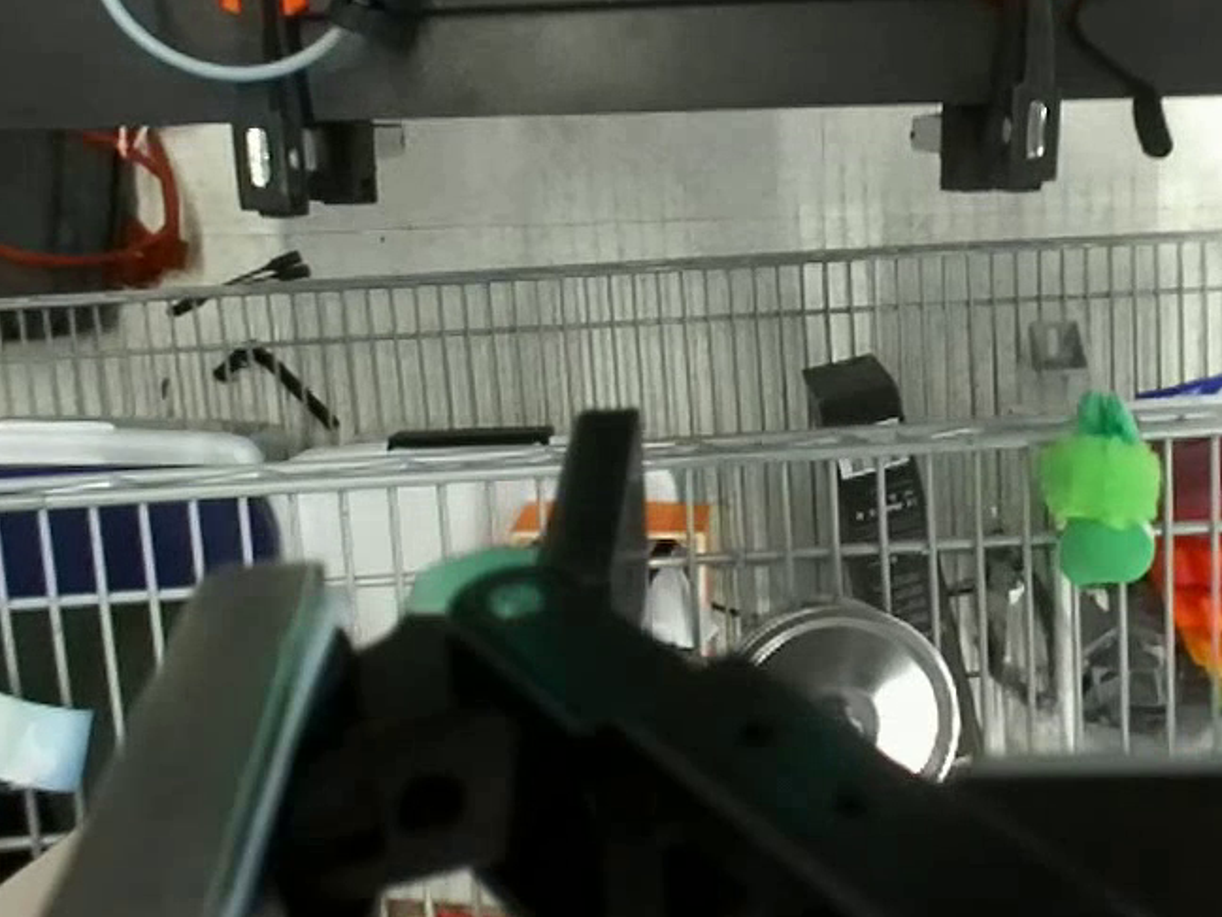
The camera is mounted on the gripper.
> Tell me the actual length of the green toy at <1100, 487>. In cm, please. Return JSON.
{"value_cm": 7.6}
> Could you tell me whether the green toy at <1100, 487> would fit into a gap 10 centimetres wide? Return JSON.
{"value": true}
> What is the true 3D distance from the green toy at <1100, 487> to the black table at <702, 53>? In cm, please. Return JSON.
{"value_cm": 22.7}
